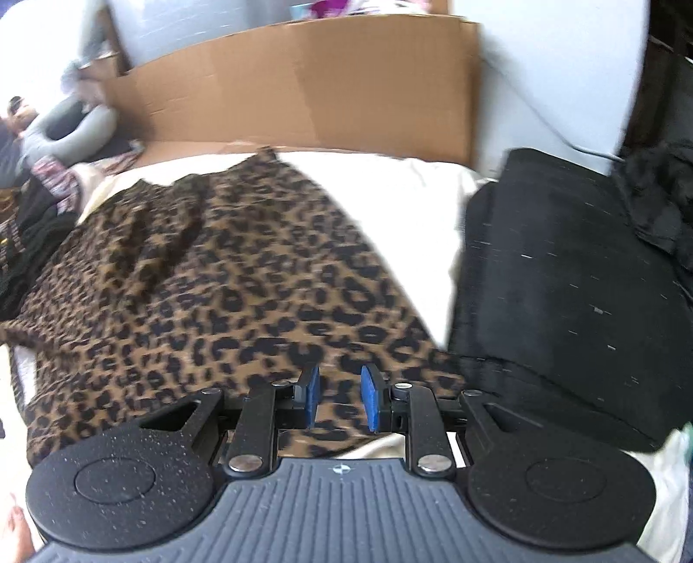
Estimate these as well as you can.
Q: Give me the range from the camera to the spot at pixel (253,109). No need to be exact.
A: Approx. 46 cm
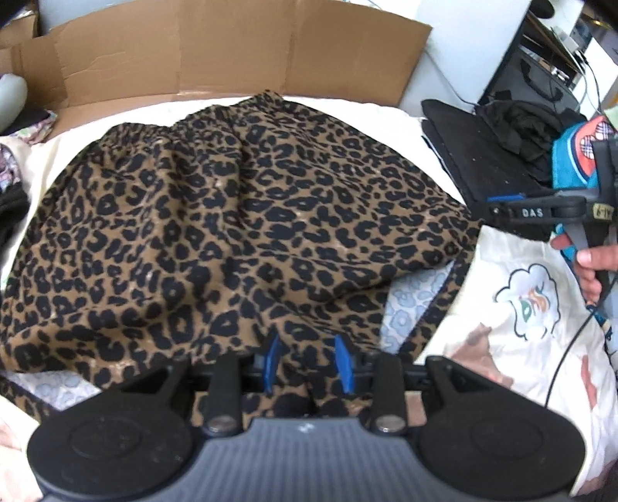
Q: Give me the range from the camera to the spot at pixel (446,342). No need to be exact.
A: Approx. 26 cm
